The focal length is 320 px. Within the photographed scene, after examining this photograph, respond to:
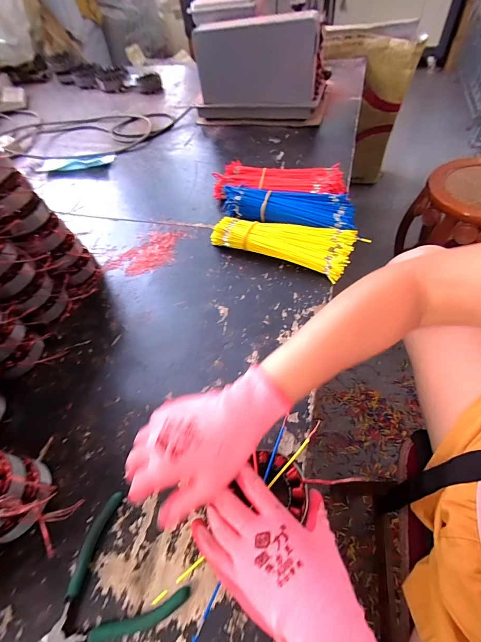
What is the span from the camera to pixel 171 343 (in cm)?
48.9

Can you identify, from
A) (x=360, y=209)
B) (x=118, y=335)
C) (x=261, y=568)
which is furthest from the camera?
(x=360, y=209)

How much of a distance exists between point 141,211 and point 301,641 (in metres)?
0.719

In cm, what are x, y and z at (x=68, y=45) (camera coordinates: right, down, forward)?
(-83.2, -132.5, 160.4)

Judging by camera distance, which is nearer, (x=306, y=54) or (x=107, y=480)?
(x=107, y=480)

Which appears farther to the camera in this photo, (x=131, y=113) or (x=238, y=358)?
(x=131, y=113)

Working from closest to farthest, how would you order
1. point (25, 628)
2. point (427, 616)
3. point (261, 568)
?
point (261, 568) → point (25, 628) → point (427, 616)

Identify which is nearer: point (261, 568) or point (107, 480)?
point (261, 568)

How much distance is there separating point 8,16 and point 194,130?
1154mm

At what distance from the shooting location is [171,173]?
0.793m

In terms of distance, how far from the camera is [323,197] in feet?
1.958

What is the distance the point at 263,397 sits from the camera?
261 millimetres

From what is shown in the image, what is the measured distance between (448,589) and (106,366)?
0.501 metres

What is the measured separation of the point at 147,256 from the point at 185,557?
0.487 metres

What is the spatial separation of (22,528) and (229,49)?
1090 millimetres

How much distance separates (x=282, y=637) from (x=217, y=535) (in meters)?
0.085

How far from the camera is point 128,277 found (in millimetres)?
588

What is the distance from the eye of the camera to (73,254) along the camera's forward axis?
54.8cm

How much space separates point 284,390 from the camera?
268 millimetres

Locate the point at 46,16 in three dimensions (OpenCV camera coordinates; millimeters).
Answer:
(-878, -1374, 1511)

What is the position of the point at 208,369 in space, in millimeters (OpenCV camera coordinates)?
(-46, 71, 455)

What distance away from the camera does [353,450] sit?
34.81 inches

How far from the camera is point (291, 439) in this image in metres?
0.378
